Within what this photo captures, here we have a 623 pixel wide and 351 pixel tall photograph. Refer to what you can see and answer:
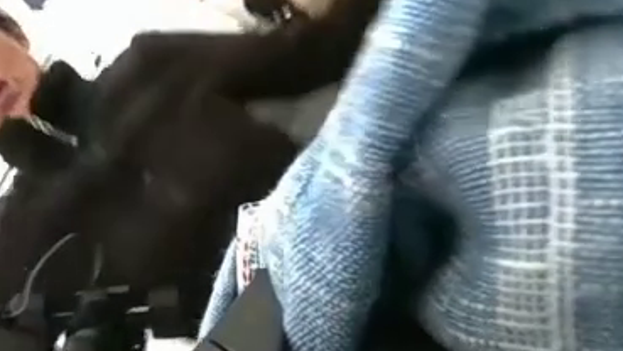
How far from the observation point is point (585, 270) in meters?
0.07

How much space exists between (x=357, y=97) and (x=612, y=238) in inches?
1.49

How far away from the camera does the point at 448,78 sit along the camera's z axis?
0.08 metres

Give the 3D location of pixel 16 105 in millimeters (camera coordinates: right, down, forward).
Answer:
(-349, -84, 609)

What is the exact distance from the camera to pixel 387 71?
7.9 cm

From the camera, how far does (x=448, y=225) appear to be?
84mm

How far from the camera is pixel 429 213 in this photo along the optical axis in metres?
0.09

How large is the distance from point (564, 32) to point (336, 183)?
4.0 centimetres

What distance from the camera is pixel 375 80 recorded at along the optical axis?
80 millimetres

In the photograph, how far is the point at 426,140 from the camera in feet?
0.27

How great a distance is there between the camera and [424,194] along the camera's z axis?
3.31 inches

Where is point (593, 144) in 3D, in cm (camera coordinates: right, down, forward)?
(3.6, -0.4, 7.6)

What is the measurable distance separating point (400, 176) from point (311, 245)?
0.67 inches

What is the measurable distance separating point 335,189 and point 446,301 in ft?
0.08

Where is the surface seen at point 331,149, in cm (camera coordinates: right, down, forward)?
(0.3, -0.4, 8.3)

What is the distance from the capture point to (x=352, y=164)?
0.08 m
